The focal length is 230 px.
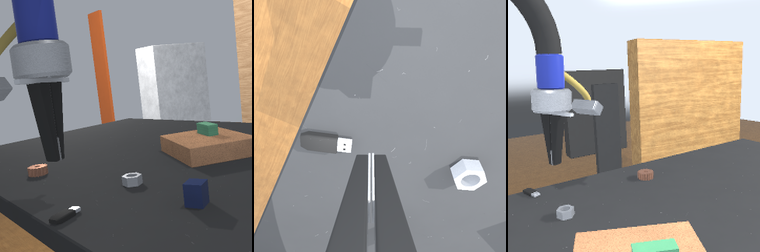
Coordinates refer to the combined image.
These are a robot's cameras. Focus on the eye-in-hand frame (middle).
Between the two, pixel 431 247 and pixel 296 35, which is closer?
pixel 431 247

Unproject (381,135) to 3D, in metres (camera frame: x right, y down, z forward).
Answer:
(0.001, 0.008, 0.190)

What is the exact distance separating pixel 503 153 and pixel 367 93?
13.0 cm

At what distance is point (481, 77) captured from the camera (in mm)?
159

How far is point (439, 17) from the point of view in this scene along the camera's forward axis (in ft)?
0.447

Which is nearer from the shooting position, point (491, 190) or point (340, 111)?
point (340, 111)

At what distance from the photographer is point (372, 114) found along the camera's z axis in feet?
0.583

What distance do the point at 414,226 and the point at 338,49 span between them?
0.221 m

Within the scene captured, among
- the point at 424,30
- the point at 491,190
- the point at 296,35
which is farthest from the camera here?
the point at 296,35

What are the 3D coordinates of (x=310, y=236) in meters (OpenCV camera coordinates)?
(-0.090, 0.143, 0.293)

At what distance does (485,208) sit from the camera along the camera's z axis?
25.0cm

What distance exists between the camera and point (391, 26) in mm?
139

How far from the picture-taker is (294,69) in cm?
99.1

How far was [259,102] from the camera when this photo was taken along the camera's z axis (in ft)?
3.594

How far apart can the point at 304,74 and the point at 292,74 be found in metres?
0.058

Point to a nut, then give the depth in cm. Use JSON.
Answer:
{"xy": [466, 169], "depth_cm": 19.5}

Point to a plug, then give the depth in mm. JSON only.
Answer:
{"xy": [325, 142], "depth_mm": 186}

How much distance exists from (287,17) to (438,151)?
89.6cm

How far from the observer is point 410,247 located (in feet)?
0.268
